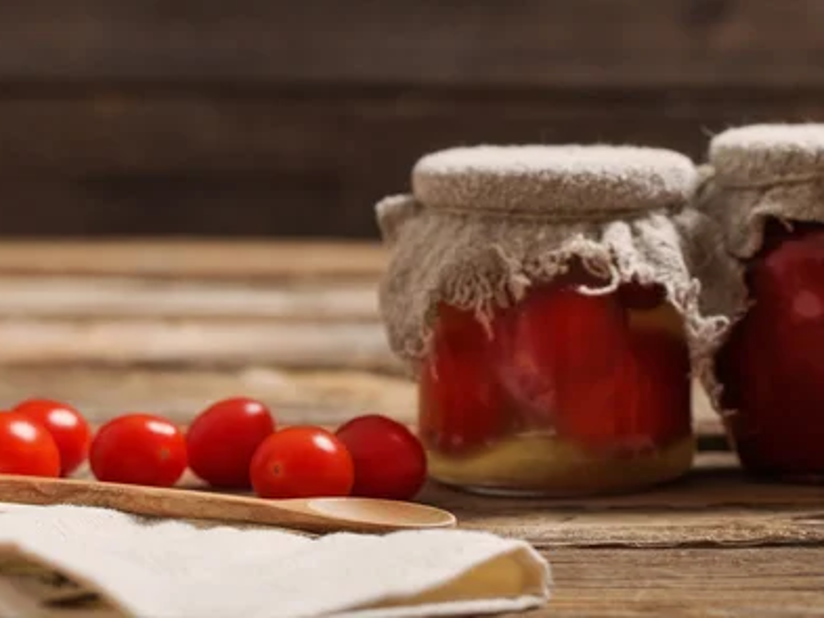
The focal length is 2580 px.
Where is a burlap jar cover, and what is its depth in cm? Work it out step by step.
Position in the image: (550, 235)
Endpoints: (382, 231), (718, 235)
Size in the image = sqrt((718 - 382)^2 + (235 - 231)^2) = 336 px
True size ≈ 11.0 cm
Distance = focal length * true size / size in the image = 2580 * 11.0 / 336 = 84.5 cm
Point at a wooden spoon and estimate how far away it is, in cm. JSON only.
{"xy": [179, 503], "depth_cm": 78.3}
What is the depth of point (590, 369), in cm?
83.4
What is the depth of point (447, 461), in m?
0.865
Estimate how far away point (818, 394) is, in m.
0.854
